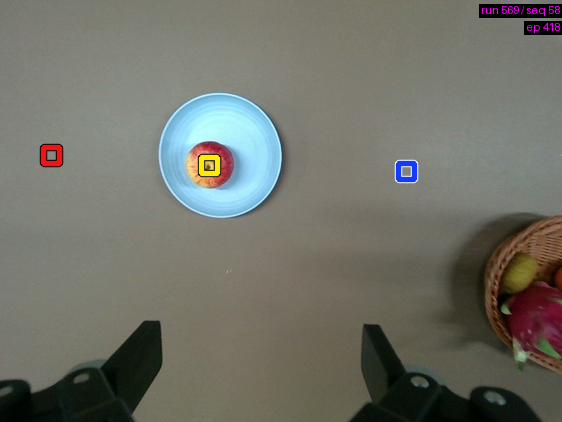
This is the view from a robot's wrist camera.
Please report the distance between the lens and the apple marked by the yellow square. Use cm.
50.4 cm

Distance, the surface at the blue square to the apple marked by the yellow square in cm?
32.4 cm

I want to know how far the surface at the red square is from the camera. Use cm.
56.6 cm

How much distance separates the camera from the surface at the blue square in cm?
57.3 cm

